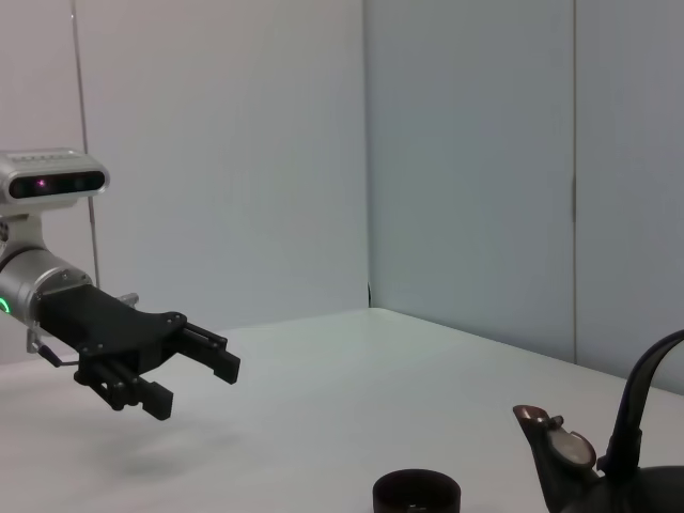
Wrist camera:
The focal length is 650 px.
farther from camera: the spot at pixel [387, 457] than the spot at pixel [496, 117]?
no
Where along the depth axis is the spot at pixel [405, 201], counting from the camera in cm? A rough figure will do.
about 92 cm
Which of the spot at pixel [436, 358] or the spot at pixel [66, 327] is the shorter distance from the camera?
the spot at pixel [66, 327]
